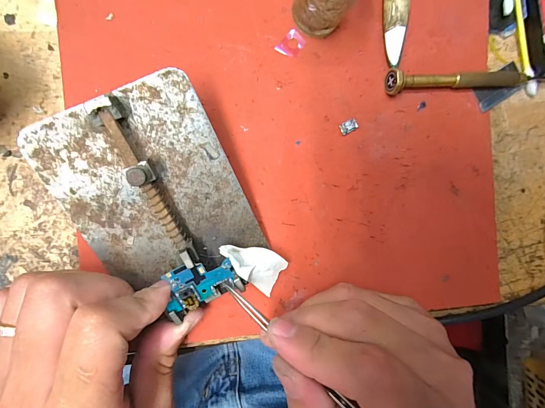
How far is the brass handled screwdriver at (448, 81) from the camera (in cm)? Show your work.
Edges: (384, 81), (528, 81)
Actual size across the view ≈ 8.8 cm
Size in pixels = 528 - 384 = 144 px
Focal length ≈ 310 px
Distance from the camera = focal length * actual size / size in pixels = 310 * 8.8 / 144 = 18.9 cm
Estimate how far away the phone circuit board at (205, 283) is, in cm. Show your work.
Edges: (168, 303), (240, 279)
Actual size across the view ≈ 3.9 cm
Size in pixels = sqrt((240 - 168)^2 + (303 - 279)^2) = 76 px
Distance from the camera = focal length * actual size / size in pixels = 310 * 3.9 / 76 = 15.9 cm
